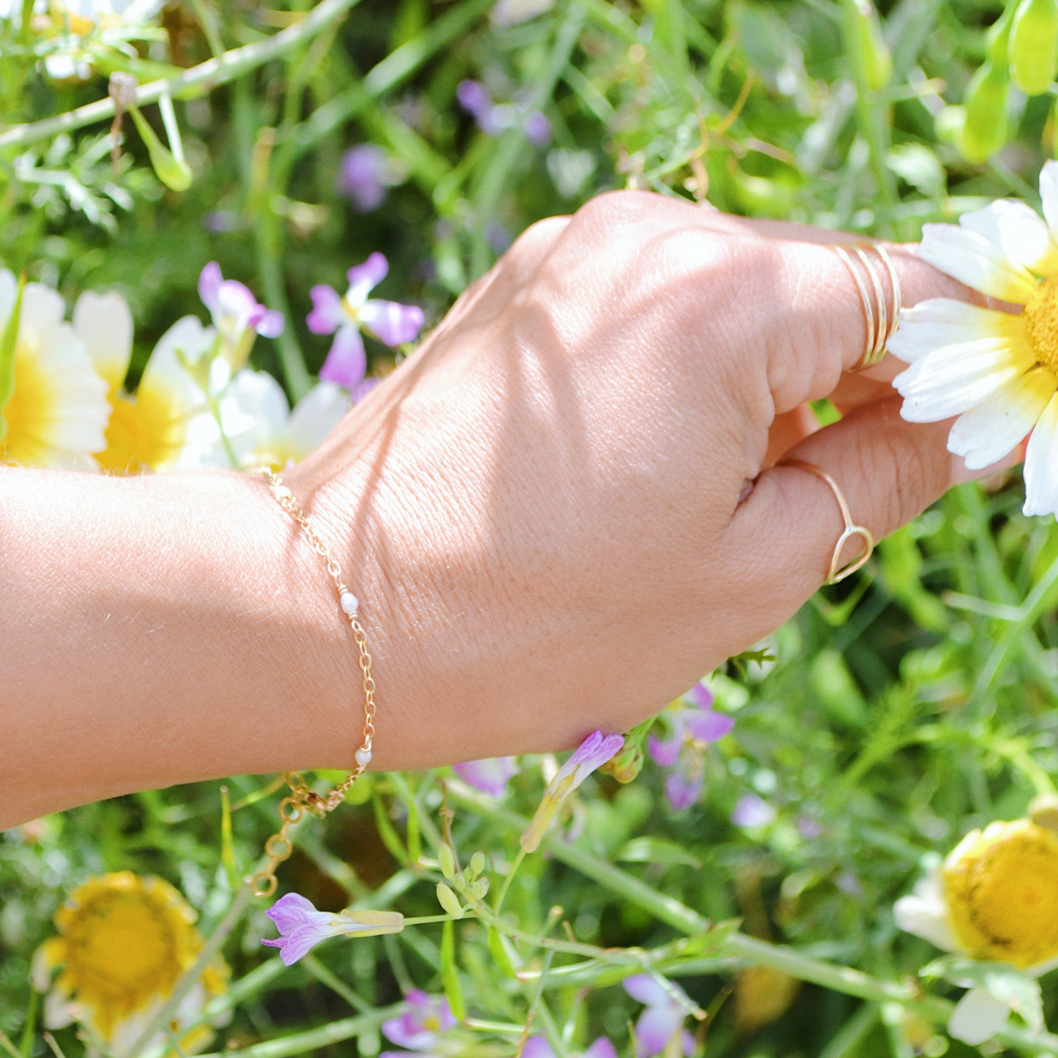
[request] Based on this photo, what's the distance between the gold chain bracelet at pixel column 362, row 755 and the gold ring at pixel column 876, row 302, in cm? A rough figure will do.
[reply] ~12 cm
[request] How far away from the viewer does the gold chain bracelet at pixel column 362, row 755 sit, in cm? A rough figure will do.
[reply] ~29 cm
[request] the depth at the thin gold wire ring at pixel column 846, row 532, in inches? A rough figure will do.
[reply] ~12 in
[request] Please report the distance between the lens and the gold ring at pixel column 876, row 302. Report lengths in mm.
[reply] ~292 mm
